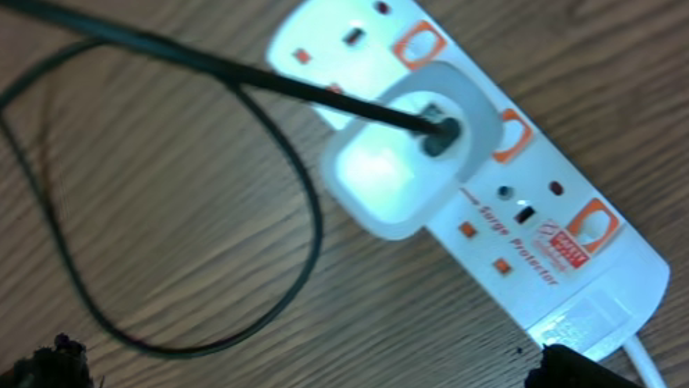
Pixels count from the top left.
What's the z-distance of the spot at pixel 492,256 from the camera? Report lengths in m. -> 0.207 meters
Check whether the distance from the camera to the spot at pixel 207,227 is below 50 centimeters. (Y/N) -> Y
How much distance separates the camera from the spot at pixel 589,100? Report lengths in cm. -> 21.9 centimeters
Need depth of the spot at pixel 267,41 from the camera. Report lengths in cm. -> 23.7 centimeters
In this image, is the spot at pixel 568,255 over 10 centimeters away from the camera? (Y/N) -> Y
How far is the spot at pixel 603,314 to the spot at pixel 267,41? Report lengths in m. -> 0.207 meters
